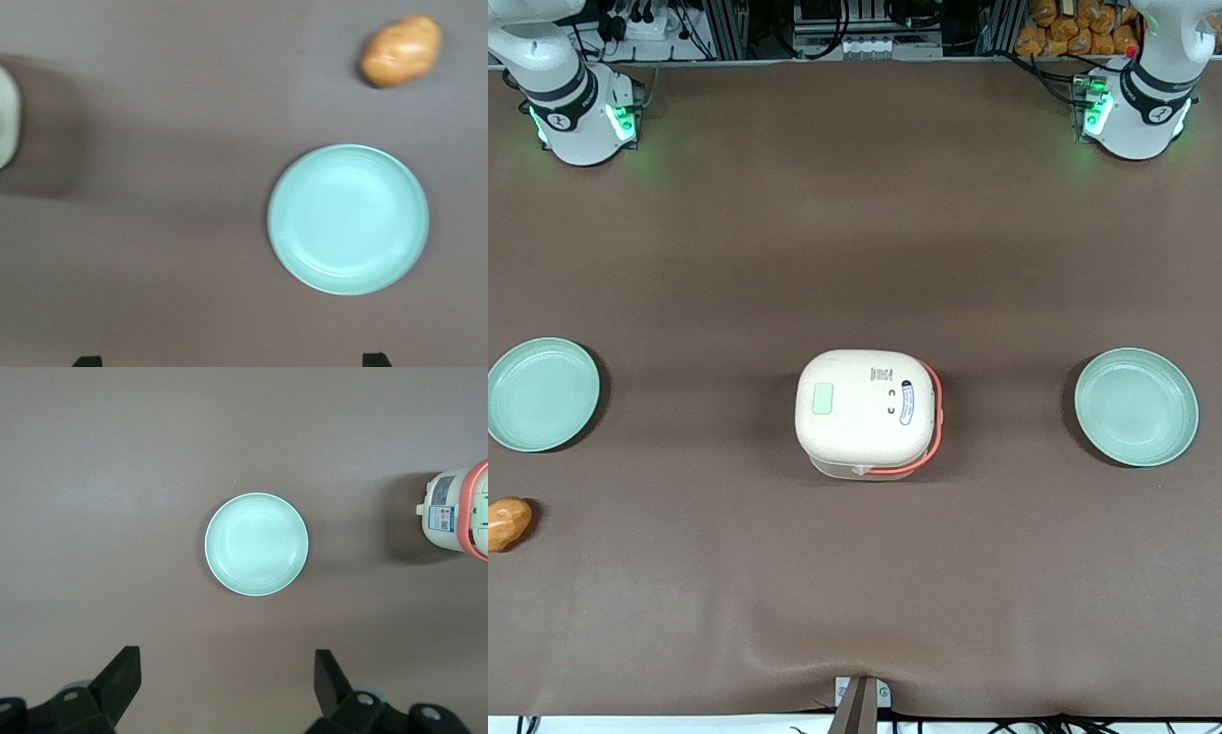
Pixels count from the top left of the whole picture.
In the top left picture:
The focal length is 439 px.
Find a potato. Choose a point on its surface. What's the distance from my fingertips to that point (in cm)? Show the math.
Where the fingertips would meet: pixel (237, 350), depth ≈ 15.5 cm
Potato: pixel (402, 51), depth ≈ 48.2 cm
Ahead = object depth - fingertip depth = 48.2 - 15.5 = 32.7 cm
Right of the fingertips ≈ 16.2 cm
Down from the fingertips ≈ -21.7 cm
Total distance = √(ahead² + right² + down²) = √(32.7² + 16.2² + (-21.7)²) = 42.5 cm
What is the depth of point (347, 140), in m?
0.56
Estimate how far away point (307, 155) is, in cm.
56.4
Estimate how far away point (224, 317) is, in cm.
62.1
